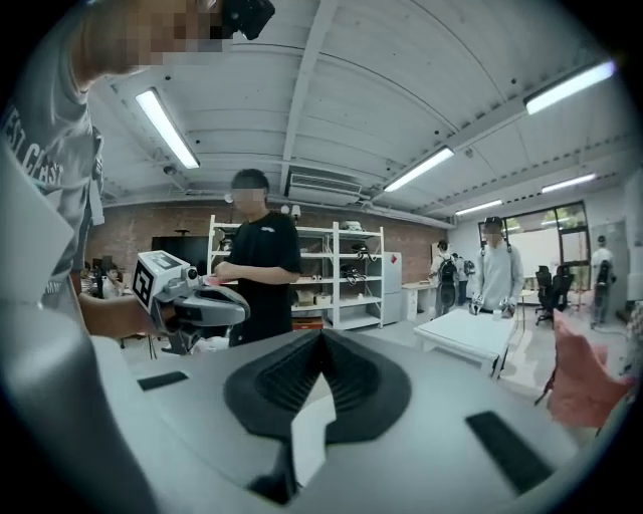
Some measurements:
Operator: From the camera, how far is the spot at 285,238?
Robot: 72.5 centimetres, roughly.
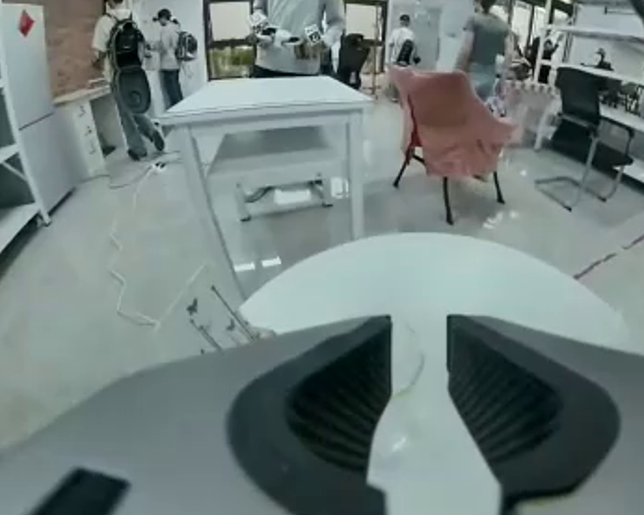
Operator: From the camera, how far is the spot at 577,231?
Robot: 119.1 centimetres, roughly.
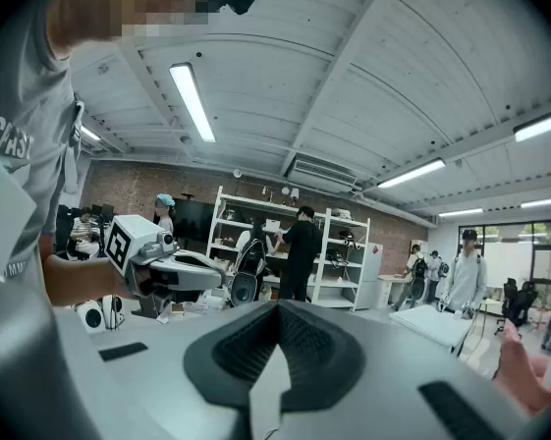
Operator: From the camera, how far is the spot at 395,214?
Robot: 317.3 centimetres, roughly.
